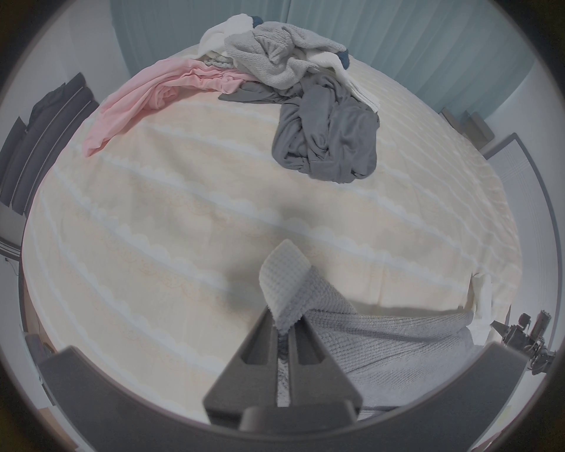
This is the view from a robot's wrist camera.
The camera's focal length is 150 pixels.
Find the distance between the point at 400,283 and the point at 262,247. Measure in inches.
6.9

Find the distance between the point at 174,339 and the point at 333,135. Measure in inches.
10.3

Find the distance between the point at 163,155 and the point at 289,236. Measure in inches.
7.6

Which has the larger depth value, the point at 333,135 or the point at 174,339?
point at 333,135

